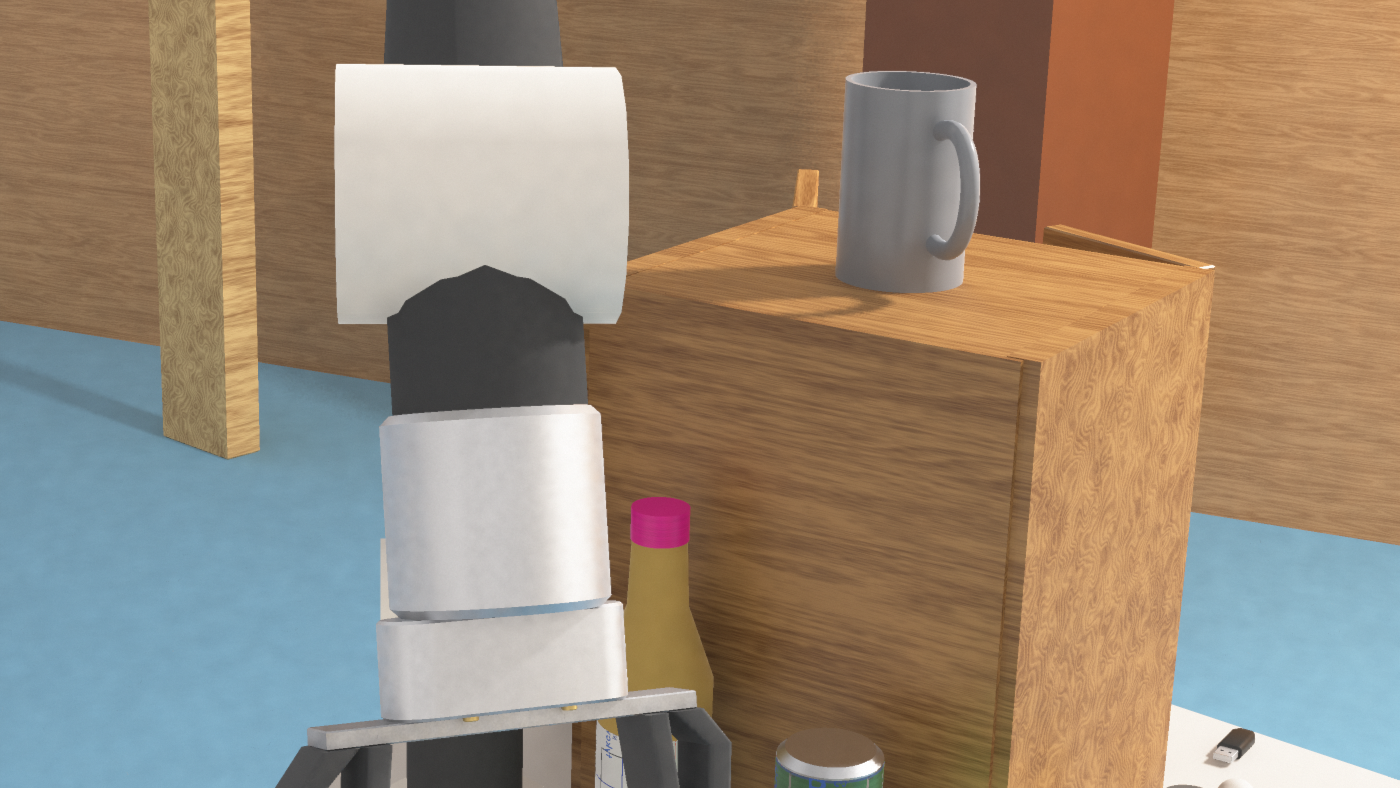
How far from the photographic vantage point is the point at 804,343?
1.14 m

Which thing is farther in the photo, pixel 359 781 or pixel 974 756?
pixel 974 756

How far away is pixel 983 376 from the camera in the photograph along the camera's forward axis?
43.03 inches

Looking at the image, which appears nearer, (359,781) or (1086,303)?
(359,781)

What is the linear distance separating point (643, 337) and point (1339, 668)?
8.306 ft

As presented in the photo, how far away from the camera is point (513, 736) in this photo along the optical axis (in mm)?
1232

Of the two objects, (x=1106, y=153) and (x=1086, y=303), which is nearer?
(x=1086, y=303)

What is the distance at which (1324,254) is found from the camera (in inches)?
154.94

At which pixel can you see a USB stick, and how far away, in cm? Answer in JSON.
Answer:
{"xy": [1234, 745], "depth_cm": 143.3}

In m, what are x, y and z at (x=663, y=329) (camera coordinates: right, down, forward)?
(-0.019, -0.033, 1.185)

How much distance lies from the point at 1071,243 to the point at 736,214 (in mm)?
3008

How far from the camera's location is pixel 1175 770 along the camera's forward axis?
1.42 meters

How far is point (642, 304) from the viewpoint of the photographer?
3.899ft

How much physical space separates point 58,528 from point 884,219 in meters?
2.94

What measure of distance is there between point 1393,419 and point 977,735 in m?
3.02

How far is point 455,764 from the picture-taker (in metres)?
1.22

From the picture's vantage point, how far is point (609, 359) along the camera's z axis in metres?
1.21

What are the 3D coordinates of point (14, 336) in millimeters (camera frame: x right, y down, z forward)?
(-1492, -125, 4997)
